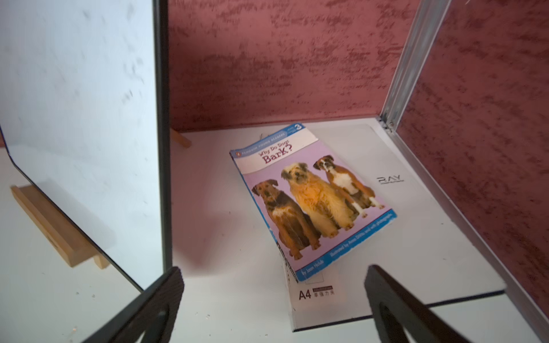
The wooden easel @ <71, 244> is on the left or the right of the end effector? left
Sideways adjustment for the colourful illustrated picture book @ <323, 211>? Roughly is fine. Say it as you would aloud. seven centimetres to the right
Could you estimate how far the white board @ <83, 72> is from the fingertips of the gripper? Roughly is fine. Say it as you would aloud. nineteen centimetres
